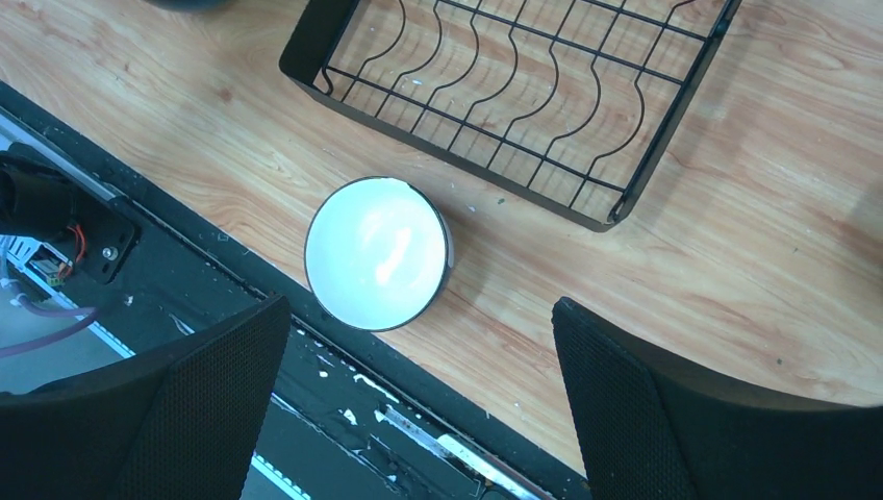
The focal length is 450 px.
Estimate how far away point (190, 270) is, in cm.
43.9
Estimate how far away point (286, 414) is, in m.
0.401
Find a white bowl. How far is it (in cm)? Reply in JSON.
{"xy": [378, 254], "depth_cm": 36.0}
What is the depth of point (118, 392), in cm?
7.1
